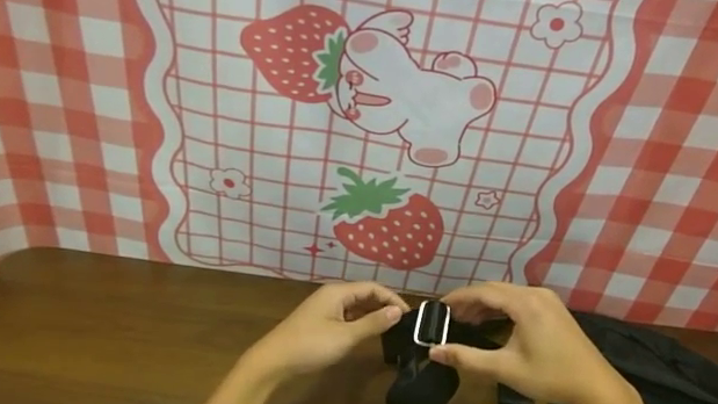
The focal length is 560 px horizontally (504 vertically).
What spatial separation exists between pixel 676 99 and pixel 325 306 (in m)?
0.408

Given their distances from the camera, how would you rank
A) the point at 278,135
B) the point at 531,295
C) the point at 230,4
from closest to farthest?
the point at 531,295 → the point at 230,4 → the point at 278,135

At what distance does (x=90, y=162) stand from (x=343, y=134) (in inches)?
11.93

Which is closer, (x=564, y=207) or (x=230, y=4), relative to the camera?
(x=230, y=4)

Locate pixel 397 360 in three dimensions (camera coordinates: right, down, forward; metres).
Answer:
(0.041, 0.185, 0.601)

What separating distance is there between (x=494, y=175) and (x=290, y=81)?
0.785 ft

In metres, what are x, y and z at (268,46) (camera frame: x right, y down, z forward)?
(-0.087, -0.165, 0.541)

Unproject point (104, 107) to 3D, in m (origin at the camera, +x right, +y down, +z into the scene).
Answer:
(-0.270, -0.112, 0.614)

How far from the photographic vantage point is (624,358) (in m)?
0.594

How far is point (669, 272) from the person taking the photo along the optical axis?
660 millimetres

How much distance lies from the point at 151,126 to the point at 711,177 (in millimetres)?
606

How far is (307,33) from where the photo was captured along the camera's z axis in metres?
0.532

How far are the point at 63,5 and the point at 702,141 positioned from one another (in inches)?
25.63

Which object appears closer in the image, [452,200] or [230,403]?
[230,403]

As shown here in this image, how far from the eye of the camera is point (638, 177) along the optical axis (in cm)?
59.3

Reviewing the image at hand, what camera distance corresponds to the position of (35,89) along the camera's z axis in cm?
61.3

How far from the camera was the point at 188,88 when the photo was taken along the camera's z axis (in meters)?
0.582

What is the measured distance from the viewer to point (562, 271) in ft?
2.228

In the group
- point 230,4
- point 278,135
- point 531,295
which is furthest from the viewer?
point 278,135

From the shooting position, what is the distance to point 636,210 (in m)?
0.617

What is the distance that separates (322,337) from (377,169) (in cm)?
22.2

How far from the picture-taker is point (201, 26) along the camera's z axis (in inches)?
21.06
